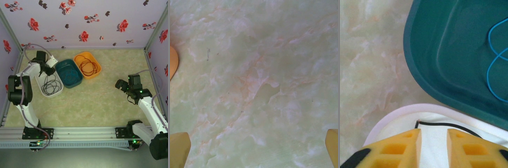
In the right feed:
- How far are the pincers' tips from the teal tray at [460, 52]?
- I estimate 9.1 cm.
